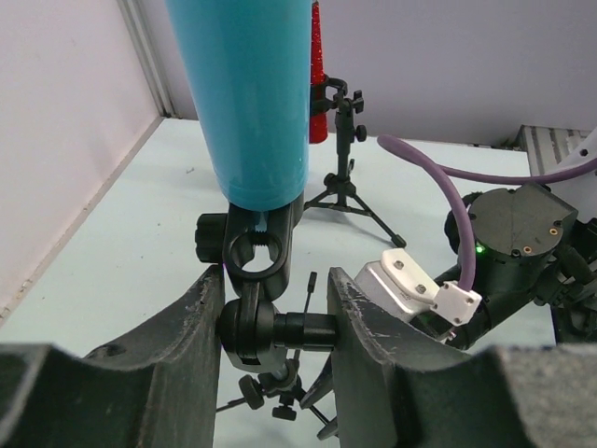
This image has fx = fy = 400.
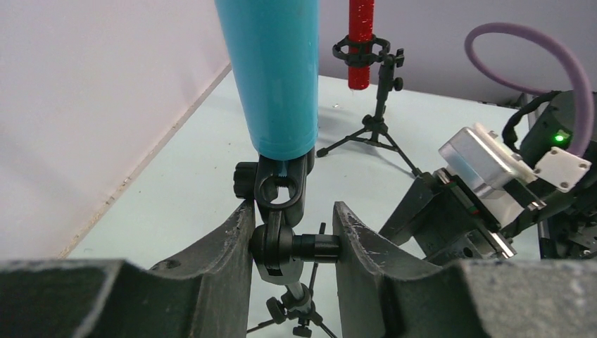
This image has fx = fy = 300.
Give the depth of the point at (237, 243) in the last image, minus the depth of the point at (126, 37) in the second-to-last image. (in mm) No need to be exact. -653 millimeters.
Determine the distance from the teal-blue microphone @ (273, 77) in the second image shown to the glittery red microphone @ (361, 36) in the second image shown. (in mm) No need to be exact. 445 millimeters.
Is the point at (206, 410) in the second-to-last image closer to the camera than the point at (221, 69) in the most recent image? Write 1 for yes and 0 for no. 1
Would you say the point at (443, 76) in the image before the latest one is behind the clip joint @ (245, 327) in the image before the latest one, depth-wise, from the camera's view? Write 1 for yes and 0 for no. 1
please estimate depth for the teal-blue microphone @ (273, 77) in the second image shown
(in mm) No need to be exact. 101 millimeters.
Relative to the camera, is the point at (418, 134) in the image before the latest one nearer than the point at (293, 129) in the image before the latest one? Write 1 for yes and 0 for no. 0
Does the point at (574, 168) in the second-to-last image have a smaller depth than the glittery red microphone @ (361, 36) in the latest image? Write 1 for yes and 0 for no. 1
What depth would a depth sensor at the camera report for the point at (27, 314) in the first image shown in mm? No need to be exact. 547 millimeters.
